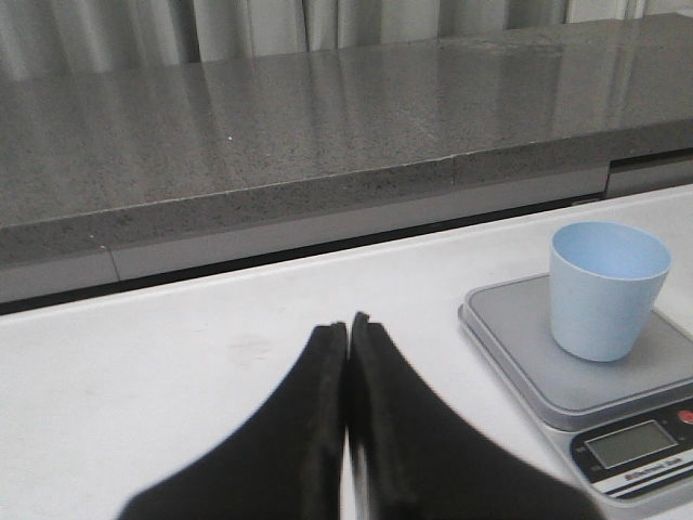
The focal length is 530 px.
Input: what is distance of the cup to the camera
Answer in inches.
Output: 15.6 in
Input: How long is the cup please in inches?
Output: 3.9 in
